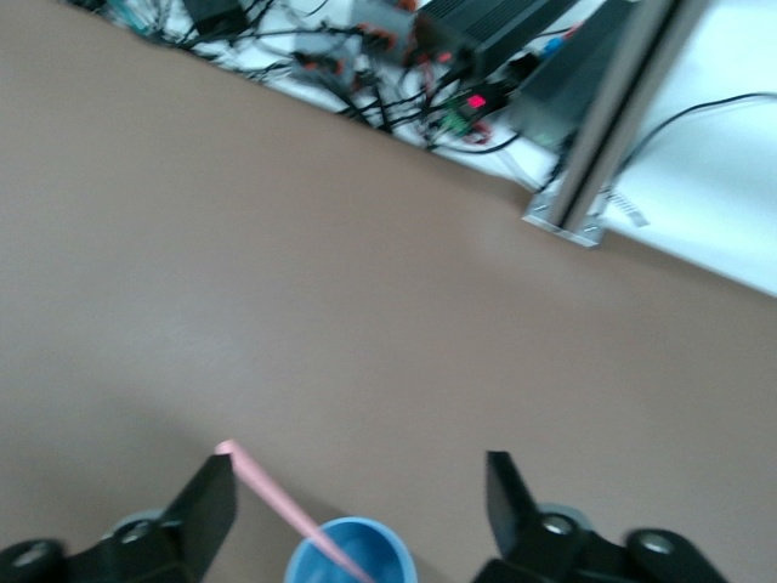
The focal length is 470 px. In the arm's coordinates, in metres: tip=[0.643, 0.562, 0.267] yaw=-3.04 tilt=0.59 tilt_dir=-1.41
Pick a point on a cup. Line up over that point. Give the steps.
Cup: pixel (352, 553)
Going straight down, the gripper lands at: (390, 504)
Gap right in the image: about -0.027 m
Gap up in the image: about -0.034 m
Image right, in the arm's axes = (cos(yaw), sin(yaw)) = (cos(-3.04), sin(-3.04)) = (-0.995, -0.101)
Image up, in the arm's axes = (-sin(yaw), cos(yaw)) = (0.101, -0.995)
Move = gap right * image right + gap up * image up = -0.027 * (-0.995, -0.101) + (-0.034) * (0.101, -0.995) = (0.023, 0.037) m
Goal = tip + move = (0.643, 0.562) + (0.023, 0.037) = (0.666, 0.599) m
Distance to move = sqrt(0.023^2 + 0.037^2) = 0.044 m
Already lined up (within 0.02 m)? 0.044 >= 0.02, so no
